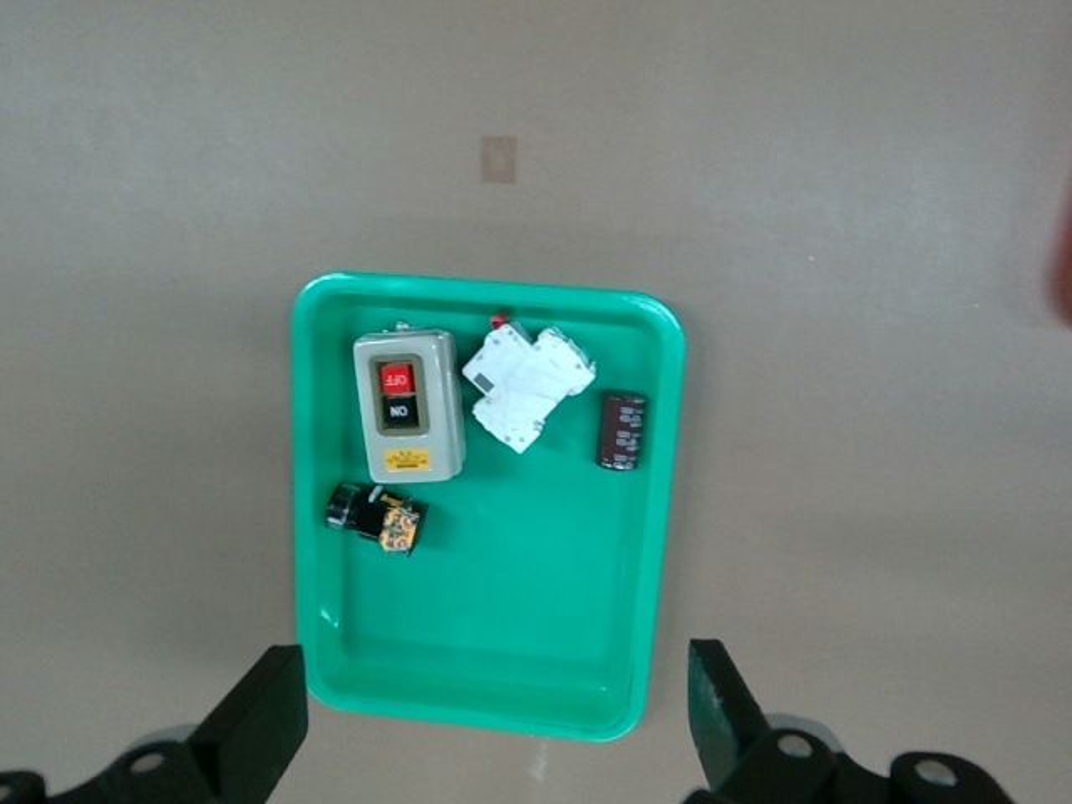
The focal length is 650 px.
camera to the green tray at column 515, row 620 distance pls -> About 49.7cm.
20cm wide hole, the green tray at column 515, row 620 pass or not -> No.
